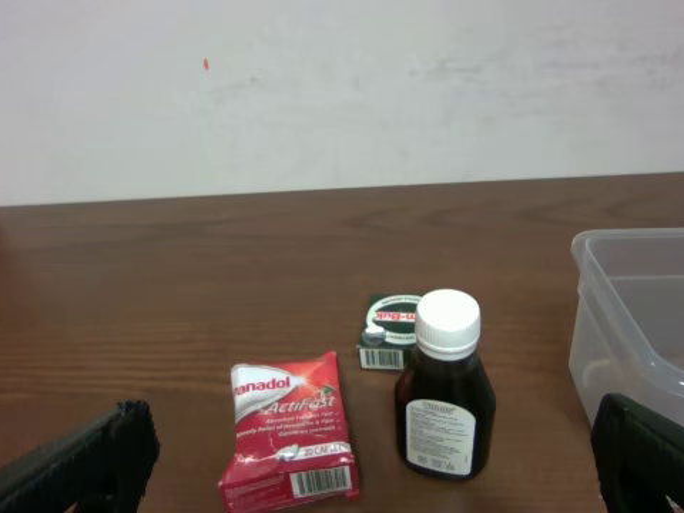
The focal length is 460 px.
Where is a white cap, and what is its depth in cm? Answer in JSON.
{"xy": [446, 308], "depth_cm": 21.4}
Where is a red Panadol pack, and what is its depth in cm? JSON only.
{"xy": [291, 468], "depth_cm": 23.7}
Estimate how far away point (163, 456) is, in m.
0.28
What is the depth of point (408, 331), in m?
0.33
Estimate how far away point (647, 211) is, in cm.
51.3
